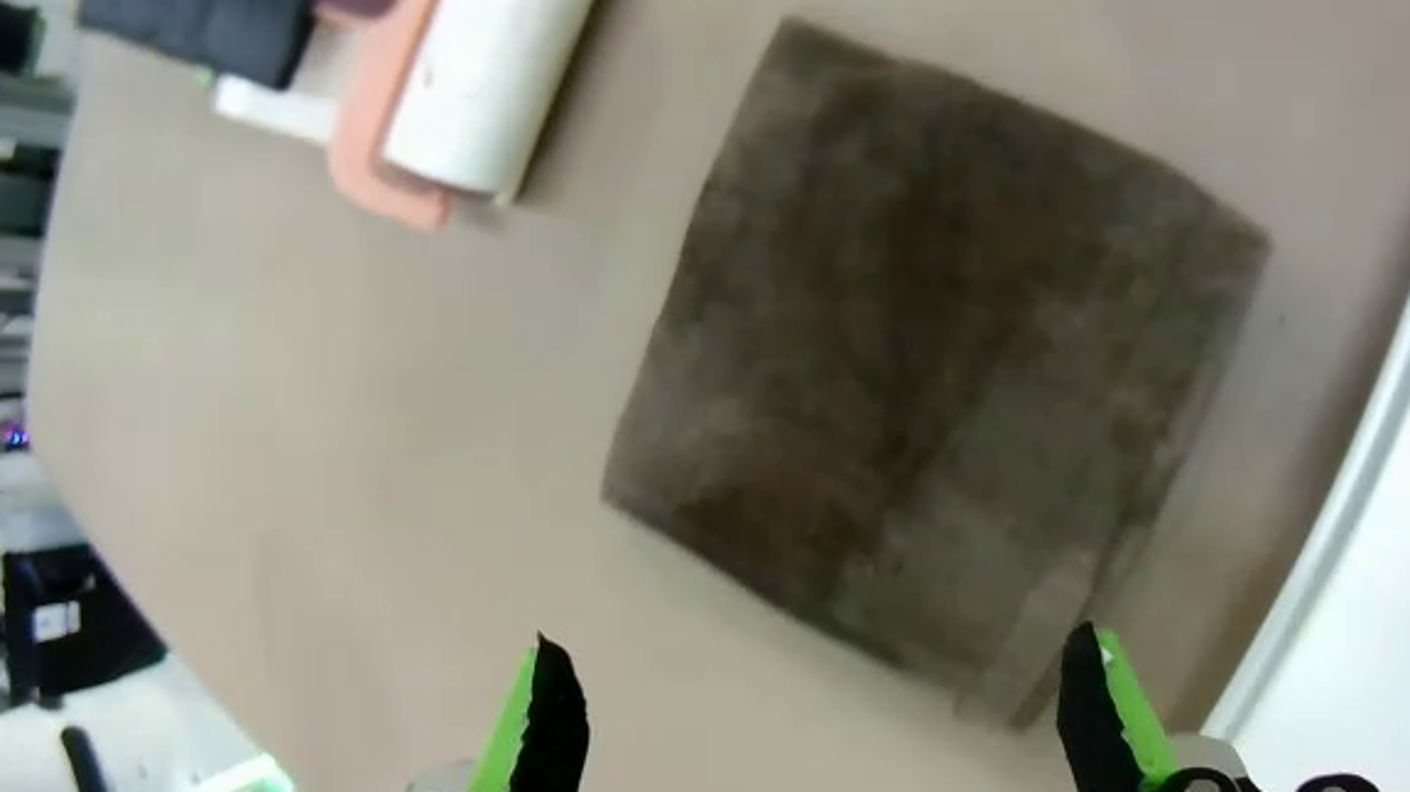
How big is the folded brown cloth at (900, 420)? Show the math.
Physical span ~ 16.3 cm
Opposite edges: (811, 624), (1038, 108)
Apparent span = sqrt((1038 - 811)**2 + (624 - 108)**2) = 564 px
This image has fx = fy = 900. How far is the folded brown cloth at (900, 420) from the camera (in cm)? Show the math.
Depth = focal length * physical span / apparent span = 900 * 16.3 / 564 = 26.0 cm
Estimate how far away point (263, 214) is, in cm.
38.2
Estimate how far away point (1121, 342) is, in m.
0.227
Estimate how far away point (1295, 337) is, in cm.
22.0
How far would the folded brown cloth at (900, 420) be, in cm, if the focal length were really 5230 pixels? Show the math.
Depth = focal length * physical span / apparent span = 5230 * 16.3 / 564 = 151.2 cm
